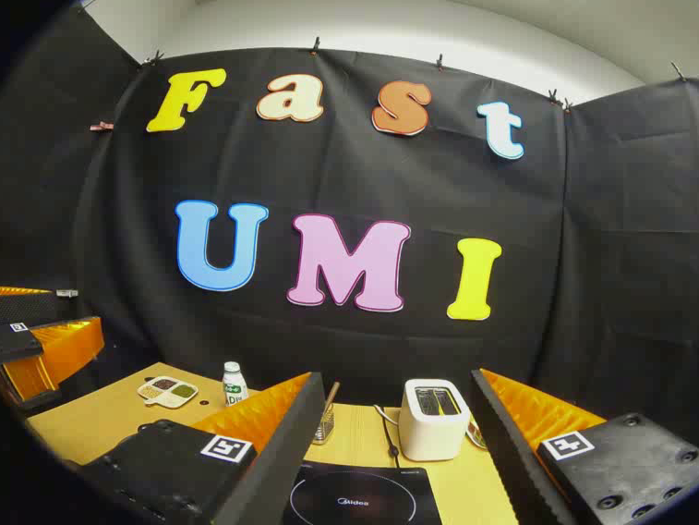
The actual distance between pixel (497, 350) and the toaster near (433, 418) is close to 62 centimetres.
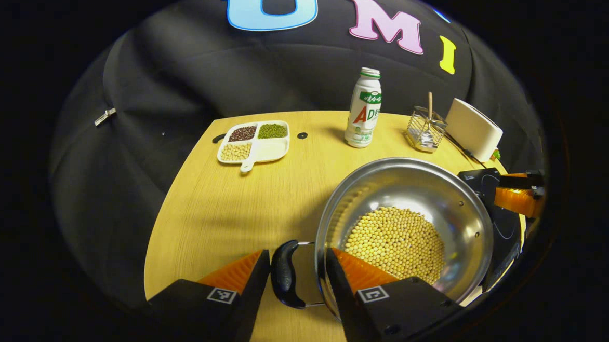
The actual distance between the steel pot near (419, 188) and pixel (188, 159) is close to 48 centimetres.
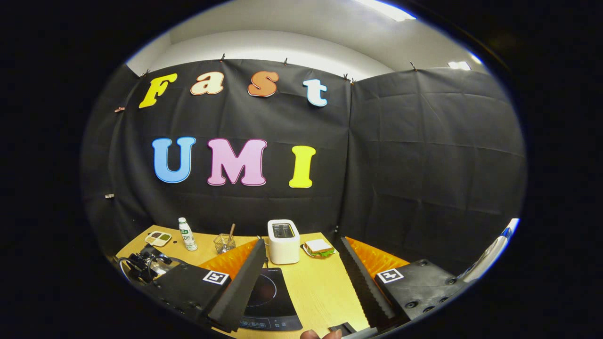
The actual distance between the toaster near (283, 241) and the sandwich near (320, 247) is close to 21 centimetres.
